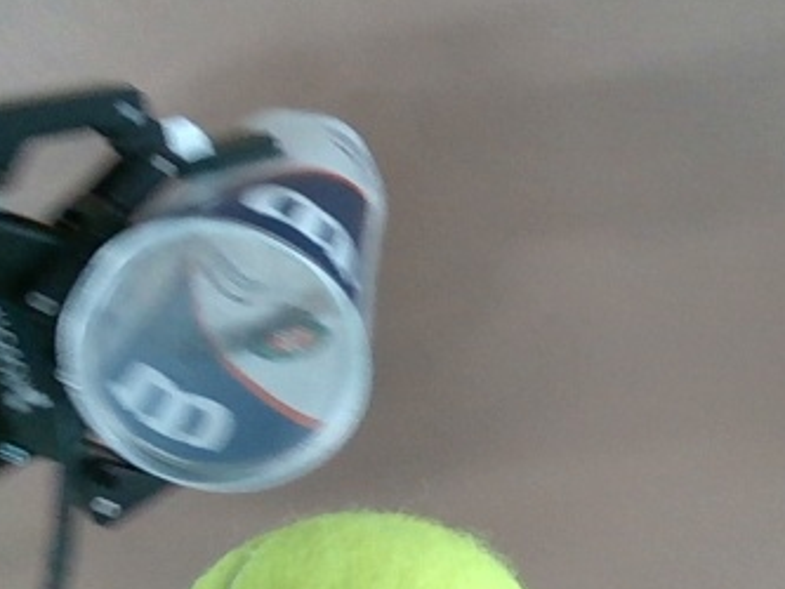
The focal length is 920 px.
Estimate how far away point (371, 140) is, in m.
0.447
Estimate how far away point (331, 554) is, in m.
0.135
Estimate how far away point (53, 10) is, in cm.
43.0
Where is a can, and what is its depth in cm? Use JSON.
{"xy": [213, 345], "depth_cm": 29.0}
